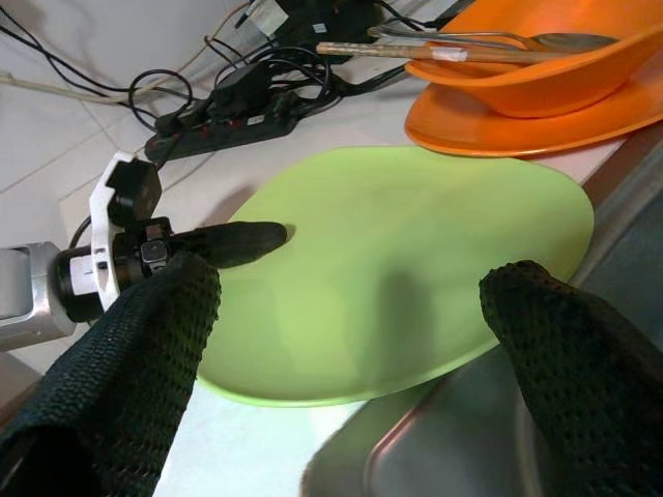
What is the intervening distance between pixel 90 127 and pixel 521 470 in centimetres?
69.9

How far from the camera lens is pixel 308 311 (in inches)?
8.85

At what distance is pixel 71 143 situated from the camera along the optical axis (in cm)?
62.8

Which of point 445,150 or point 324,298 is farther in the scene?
point 445,150

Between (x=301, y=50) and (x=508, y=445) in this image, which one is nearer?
(x=508, y=445)

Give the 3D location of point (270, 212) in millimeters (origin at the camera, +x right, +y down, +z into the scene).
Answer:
(-44, -25, 316)

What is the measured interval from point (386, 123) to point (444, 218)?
0.580ft

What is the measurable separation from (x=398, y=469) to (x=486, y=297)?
0.345 feet

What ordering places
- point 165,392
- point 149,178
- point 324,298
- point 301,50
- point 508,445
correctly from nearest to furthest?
point 165,392 < point 508,445 < point 324,298 < point 149,178 < point 301,50

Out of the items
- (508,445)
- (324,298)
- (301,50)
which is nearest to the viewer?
(508,445)

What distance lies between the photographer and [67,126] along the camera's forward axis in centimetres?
61.7

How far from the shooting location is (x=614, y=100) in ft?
0.88

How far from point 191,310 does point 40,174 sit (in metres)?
0.69

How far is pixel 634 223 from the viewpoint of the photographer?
0.22 metres

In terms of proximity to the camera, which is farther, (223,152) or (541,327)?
(223,152)

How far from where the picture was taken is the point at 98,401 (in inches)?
2.18

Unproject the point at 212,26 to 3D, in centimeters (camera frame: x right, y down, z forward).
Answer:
(-18.6, -35.2, 66.1)

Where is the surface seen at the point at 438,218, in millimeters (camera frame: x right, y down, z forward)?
(66, -16, 252)

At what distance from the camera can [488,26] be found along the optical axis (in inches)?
13.84

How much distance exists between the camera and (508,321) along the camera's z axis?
0.09 meters

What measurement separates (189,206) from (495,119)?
1.021 feet

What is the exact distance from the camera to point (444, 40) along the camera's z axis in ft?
1.07

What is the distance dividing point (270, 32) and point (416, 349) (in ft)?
1.86
